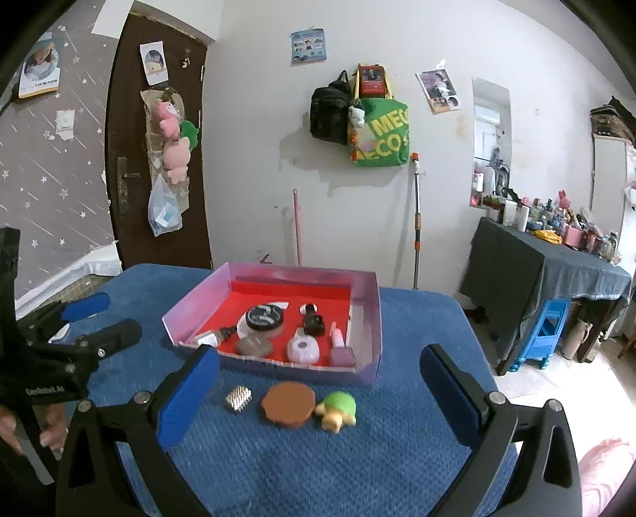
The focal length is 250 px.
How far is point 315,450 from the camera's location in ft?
0.693

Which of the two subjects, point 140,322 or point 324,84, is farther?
point 324,84

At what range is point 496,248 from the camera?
3.500ft

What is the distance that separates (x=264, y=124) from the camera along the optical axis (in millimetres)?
1250

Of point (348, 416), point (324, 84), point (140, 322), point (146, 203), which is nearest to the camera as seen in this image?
point (348, 416)

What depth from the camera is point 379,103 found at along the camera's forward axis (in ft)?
3.176

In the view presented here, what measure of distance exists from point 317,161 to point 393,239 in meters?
0.658

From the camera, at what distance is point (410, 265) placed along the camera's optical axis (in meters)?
1.499

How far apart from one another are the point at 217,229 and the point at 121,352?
1416mm

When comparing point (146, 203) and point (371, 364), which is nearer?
point (371, 364)

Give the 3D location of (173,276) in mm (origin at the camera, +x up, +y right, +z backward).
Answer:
(0, -407, -596)

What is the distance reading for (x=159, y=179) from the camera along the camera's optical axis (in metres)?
0.970

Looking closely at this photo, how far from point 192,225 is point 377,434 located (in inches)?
61.53

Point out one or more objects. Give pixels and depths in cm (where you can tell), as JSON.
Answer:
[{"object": "green turtle toy", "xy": [337, 408], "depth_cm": 23.4}, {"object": "pink-walled tray", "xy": [372, 318]}, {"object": "silver studded block", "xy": [239, 399], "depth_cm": 25.1}, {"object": "pink round case", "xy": [303, 350], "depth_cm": 32.7}, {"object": "purple nail polish", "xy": [341, 352], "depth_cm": 32.7}, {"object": "dark table", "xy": [549, 255]}]

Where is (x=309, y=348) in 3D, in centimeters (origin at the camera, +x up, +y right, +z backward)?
(-10.0, -1.3, -33.0)

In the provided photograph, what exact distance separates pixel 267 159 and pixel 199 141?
510 millimetres

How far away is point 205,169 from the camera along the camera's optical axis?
141.8cm

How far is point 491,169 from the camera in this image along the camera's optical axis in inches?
44.61
